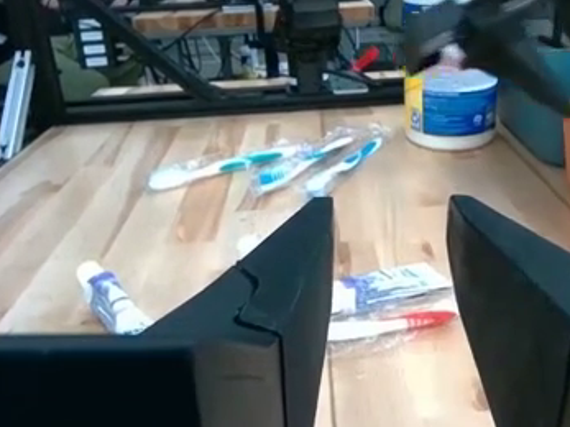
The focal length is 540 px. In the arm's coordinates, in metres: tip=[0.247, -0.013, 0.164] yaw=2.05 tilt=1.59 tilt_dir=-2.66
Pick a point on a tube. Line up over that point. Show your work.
Tube: pixel (110, 296)
Going straight down, the gripper lands: below the picture
Gap right in the picture ≈ -0.179 m
Gap up in the picture ≈ 0.193 m
Picture right, in the arm's axes = (cos(yaw), sin(yaw)) = (cos(2.05), sin(2.05)) = (-0.461, 0.887)
Picture up, in the arm's axes = (-sin(yaw), cos(yaw)) = (-0.887, -0.461)
Move = gap right · picture right + gap up · picture up = -0.179 · (-0.461, 0.887) + 0.193 · (-0.887, -0.461) = (-0.089, -0.248) m
Target = tip + move = (0.247, -0.013) + (-0.089, -0.248) = (0.158, -0.261) m
Distance to move = √((-0.089)² + (-0.248)²) = 0.263 m
Lined up before the move (within 0.02 m)? 0.263 ≥ 0.02, so no
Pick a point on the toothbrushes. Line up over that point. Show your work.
Toothbrushes: pixel (275, 178)
Going straight down, the gripper lands: below the picture
Gap right in the picture ≈ -0.103 m
Gap up in the picture ≈ 0.405 m
Picture right, in the arm's axes = (cos(yaw), sin(yaw)) = (cos(2.05), sin(2.05)) = (-0.461, 0.887)
Picture up, in the arm's axes = (-sin(yaw), cos(yaw)) = (-0.887, -0.461)
Move = gap right · picture right + gap up · picture up = -0.103 · (-0.461, 0.887) + 0.405 · (-0.887, -0.461) = (-0.312, -0.278) m
Target = tip + move = (0.247, -0.013) + (-0.312, -0.278) = (-0.065, -0.291) m
Distance to move = √((-0.312)² + (-0.278)²) = 0.418 m
Lined up before the move (within 0.02 m)? 0.418 ≥ 0.02, so no
